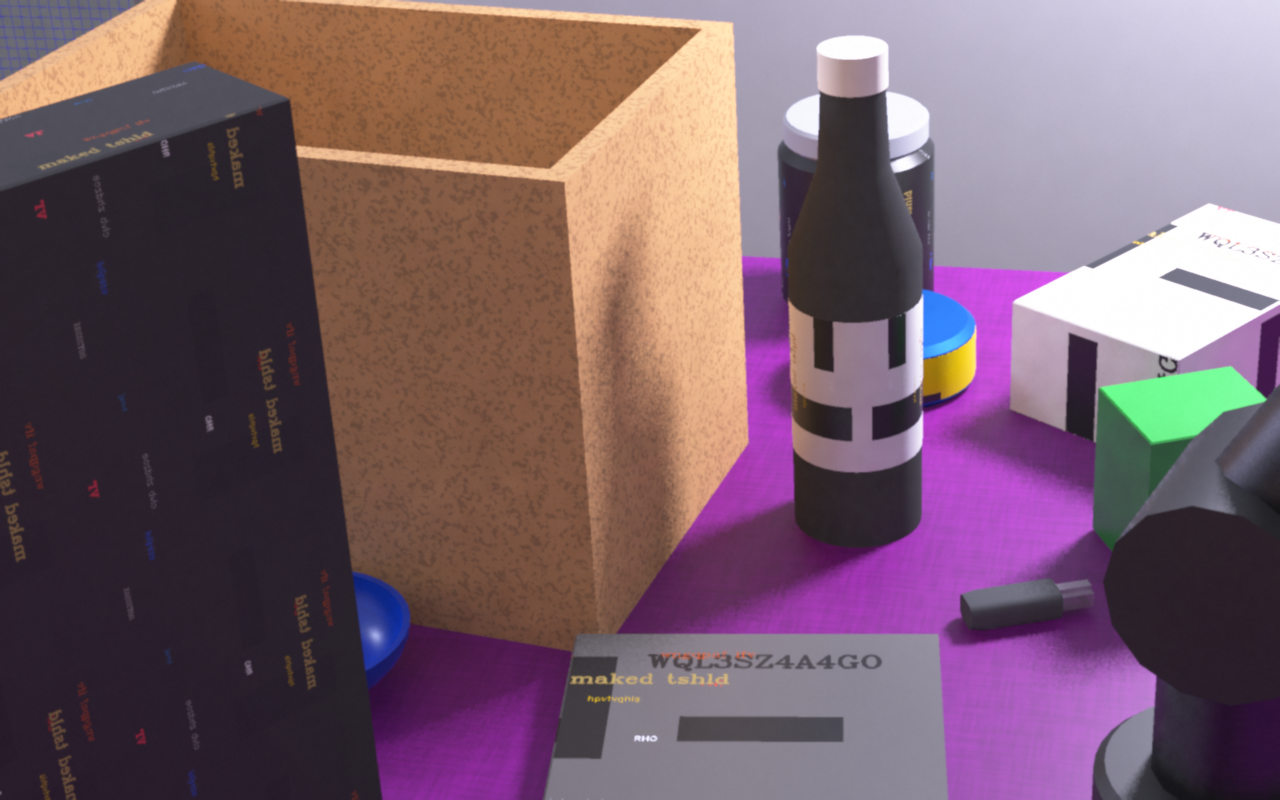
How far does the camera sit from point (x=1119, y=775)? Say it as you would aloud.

thirty-three inches

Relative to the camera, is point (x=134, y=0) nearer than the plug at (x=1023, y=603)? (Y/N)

N

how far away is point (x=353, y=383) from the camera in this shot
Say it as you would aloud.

thirty-eight inches

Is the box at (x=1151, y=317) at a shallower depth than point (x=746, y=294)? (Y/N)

Y

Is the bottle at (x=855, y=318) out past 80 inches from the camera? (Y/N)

N

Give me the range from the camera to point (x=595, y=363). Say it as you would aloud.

thirty-seven inches

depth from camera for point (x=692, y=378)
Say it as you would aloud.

forty-one inches

